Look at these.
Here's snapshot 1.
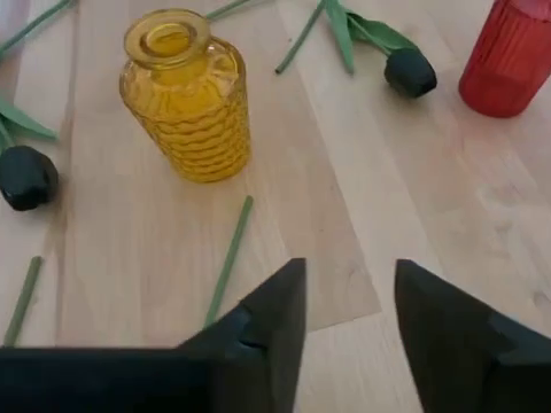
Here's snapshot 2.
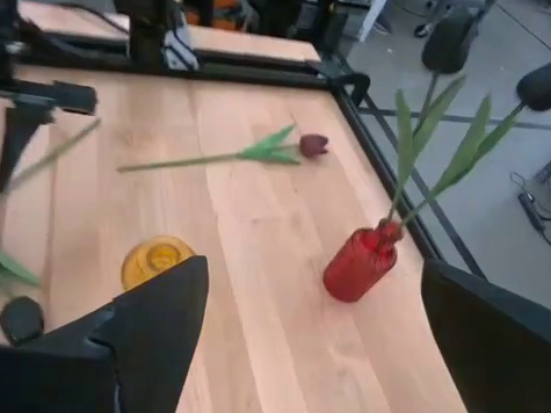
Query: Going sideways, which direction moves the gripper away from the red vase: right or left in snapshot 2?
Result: left
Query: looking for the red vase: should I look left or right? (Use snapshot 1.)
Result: right
